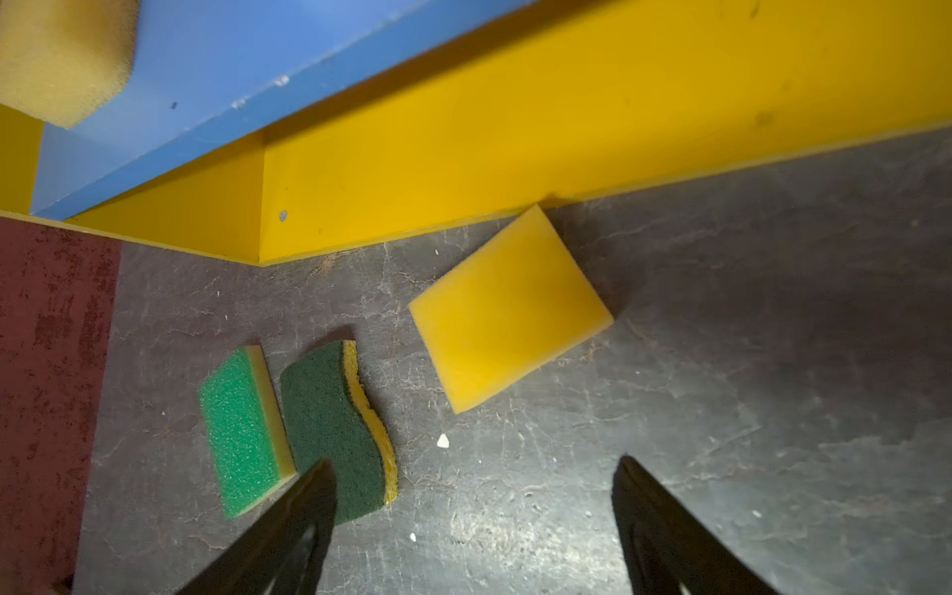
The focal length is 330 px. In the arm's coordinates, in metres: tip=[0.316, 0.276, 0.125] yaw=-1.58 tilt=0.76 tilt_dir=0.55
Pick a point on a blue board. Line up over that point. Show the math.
Blue board: at (236, 63)
Where the gripper would land: (559, 416)
Offset right in the picture ≈ -0.071 m
Offset up in the picture ≈ 0.124 m
Picture right, in the arm's axes = (cos(yaw), sin(yaw)) = (cos(-1.58), sin(-1.58)) = (-0.009, -1.000)
Picture up, in the arm's axes = (-sin(yaw), cos(yaw)) = (1.000, -0.009)
Move = offset right × picture right + offset up × picture up = -0.071 × (-0.009, -1.000) + 0.124 × (1.000, -0.009) = (0.125, 0.070) m
Goal = tip + move = (0.316, 0.276) + (0.125, 0.070) = (0.441, 0.346) m
Length of the move = √(0.125² + 0.070²) = 0.143 m
Lined up already (within 0.02 m)? 0.143 ≥ 0.02, so no
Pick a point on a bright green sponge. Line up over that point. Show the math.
Bright green sponge: at (236, 395)
Where the gripper would land: (559, 416)
Offset right in the picture ≈ -0.266 m
Offset up in the picture ≈ -0.002 m
Picture right, in the arm's axes = (cos(yaw), sin(yaw)) = (cos(-1.58), sin(-1.58)) = (-0.009, -1.000)
Picture up, in the arm's axes = (-sin(yaw), cos(yaw)) = (1.000, -0.009)
Move = offset right × picture right + offset up × picture up = -0.266 × (-0.009, -1.000) + (-0.002) × (1.000, -0.009) = (0.000, 0.266) m
Goal = tip + move = (0.316, 0.276) + (0.000, 0.266) = (0.316, 0.542) m
Length of the move = √(0.000² + 0.266²) = 0.266 m
Lined up already (within 0.02 m)? 0.266 ≥ 0.02, so no
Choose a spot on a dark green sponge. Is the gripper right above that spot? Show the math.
Dark green sponge: at (332, 422)
Where the gripper would land: (559, 416)
Offset right in the picture ≈ -0.149 m
Offset up in the picture ≈ -0.012 m
Picture right, in the arm's axes = (cos(yaw), sin(yaw)) = (cos(-1.58), sin(-1.58)) = (-0.009, -1.000)
Picture up, in the arm's axes = (-sin(yaw), cos(yaw)) = (1.000, -0.009)
Move = offset right × picture right + offset up × picture up = -0.149 × (-0.009, -1.000) + (-0.012) × (1.000, -0.009) = (-0.011, 0.149) m
Goal = tip + move = (0.316, 0.276) + (-0.011, 0.149) = (0.305, 0.425) m
Length of the move = √((-0.011)² + 0.149²) = 0.149 m
Lined up (within 0.02 m)? 0.149 ≥ 0.02, so no
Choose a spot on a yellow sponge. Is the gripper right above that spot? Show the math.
Yellow sponge: at (513, 306)
Where the gripper would land: (559, 416)
Offset right in the picture ≈ -0.016 m
Offset up in the picture ≈ 0.057 m
Picture right, in the arm's axes = (cos(yaw), sin(yaw)) = (cos(-1.58), sin(-1.58)) = (-0.009, -1.000)
Picture up, in the arm's axes = (-sin(yaw), cos(yaw)) = (1.000, -0.009)
Move = offset right × picture right + offset up × picture up = -0.016 × (-0.009, -1.000) + 0.057 × (1.000, -0.009) = (0.057, 0.015) m
Goal = tip + move = (0.316, 0.276) + (0.057, 0.015) = (0.373, 0.291) m
Length of the move = √(0.057² + 0.015²) = 0.059 m
Lined up (within 0.02 m)? 0.059 ≥ 0.02, so no
